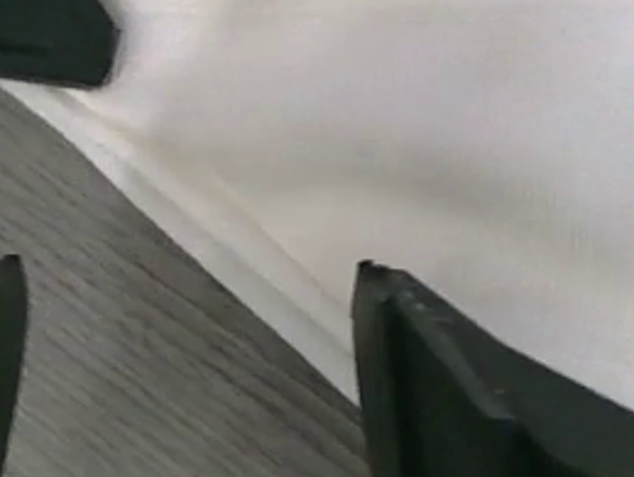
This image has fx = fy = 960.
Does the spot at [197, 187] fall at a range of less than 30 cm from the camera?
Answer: Yes.
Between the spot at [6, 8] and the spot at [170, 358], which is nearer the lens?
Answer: The spot at [6, 8].
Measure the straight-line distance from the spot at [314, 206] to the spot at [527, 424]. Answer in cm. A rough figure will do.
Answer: 10 cm.
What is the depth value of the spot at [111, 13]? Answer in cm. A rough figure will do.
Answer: 17 cm.
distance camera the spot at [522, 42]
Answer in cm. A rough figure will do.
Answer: 18 cm.
